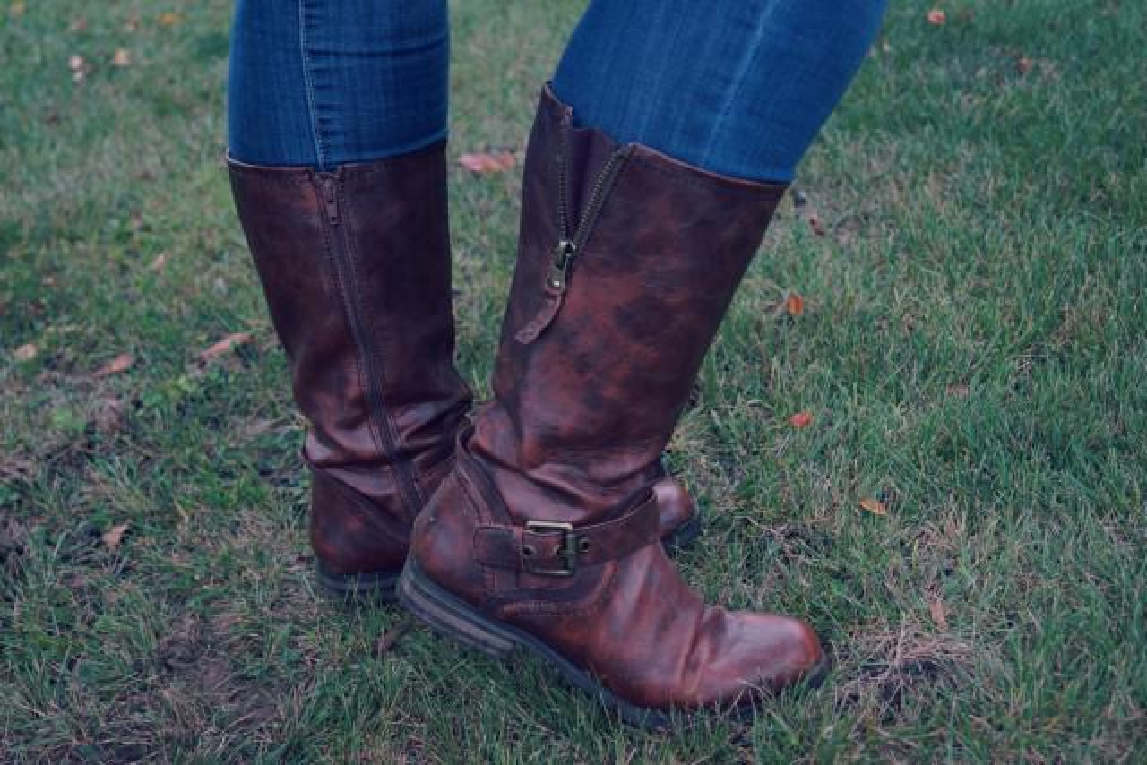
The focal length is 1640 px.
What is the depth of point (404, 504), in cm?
118.3
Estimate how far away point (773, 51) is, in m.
0.95
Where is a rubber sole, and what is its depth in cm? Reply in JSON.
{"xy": [513, 638], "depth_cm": 112.6}
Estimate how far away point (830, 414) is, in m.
1.33
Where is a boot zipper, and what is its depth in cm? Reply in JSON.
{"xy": [364, 344], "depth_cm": 112.3}
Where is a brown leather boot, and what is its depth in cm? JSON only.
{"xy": [599, 439], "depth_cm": 104.8}
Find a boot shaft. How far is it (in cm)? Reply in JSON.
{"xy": [610, 310], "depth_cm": 100.9}
